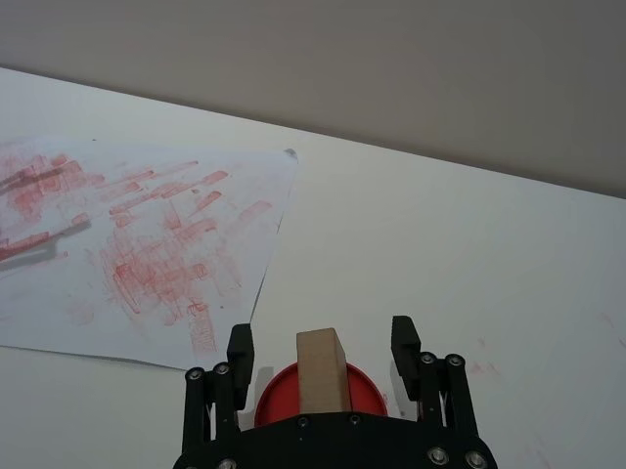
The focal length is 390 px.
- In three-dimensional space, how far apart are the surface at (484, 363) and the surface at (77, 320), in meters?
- Around 0.238 m.
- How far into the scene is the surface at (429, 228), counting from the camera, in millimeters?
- Roughly 277 mm.
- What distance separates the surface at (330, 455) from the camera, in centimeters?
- The camera is 9.9 cm from the surface at (330, 455).
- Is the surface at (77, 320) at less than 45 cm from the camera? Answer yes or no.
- Yes
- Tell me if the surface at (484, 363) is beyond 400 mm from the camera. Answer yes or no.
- No
